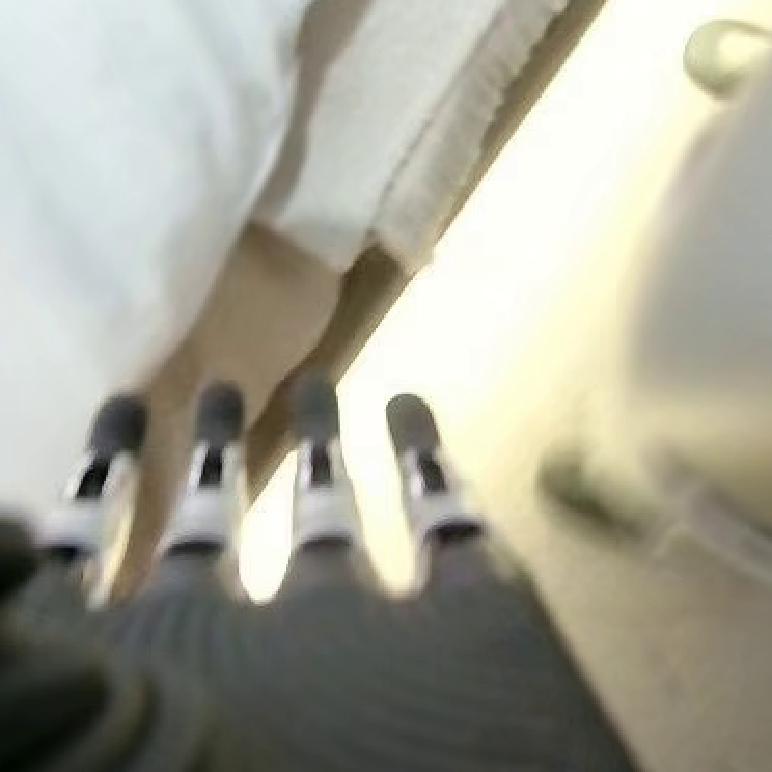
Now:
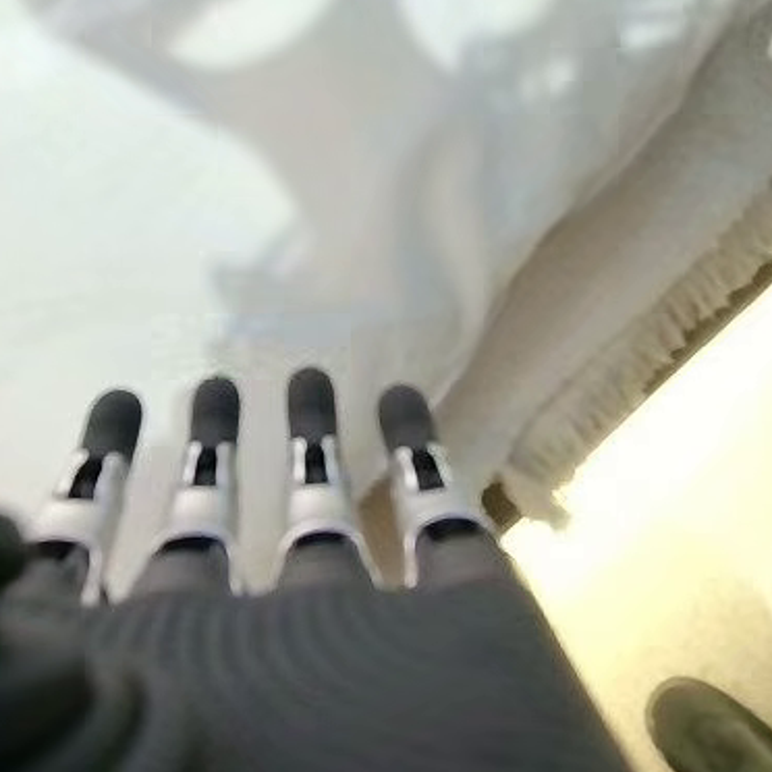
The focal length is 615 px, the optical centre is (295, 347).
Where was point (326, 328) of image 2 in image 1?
[209, 124]
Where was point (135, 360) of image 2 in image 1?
[58, 182]
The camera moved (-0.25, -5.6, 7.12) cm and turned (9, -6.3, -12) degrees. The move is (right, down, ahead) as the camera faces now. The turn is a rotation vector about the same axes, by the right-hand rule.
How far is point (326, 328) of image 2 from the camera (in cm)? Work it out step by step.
Match in image 1: (209, 124)
Lens distortion: small
Corrected for the turn = (209, 124) rotated by (-9, 6.3, 12) degrees = (315, 223)
Parallax in y = 223 - 328 = -105 px
Pixels from centre = 223 - 347 = -124 px
Depth = (focal length * move down - pixels from centre * move ahead) / parallax = (615 * (-5.6) - (-124) * 7.12) / (-105) = (-3444 - (-882.88)) / (-105) = -2561.12 / (-105) = 24.4 cm
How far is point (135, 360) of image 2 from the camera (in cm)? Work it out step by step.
Match in image 1: (58, 182)
Lens distortion: small
Corrected for the turn = (58, 182) rotated by (-9, 6.3, 12) degrees = (166, 250)
Parallax in y = 250 - 360 = -110 px
Pixels from centre = 250 - 347 = -97 px
Depth = (focal length * move down - pixels from centre * move ahead) / parallax = (615 * (-5.6) - (-97) * 7.12) / (-110) = (-3444 - (-690.64)) / (-110) = -2753.36 / (-110) = 25.0 cm
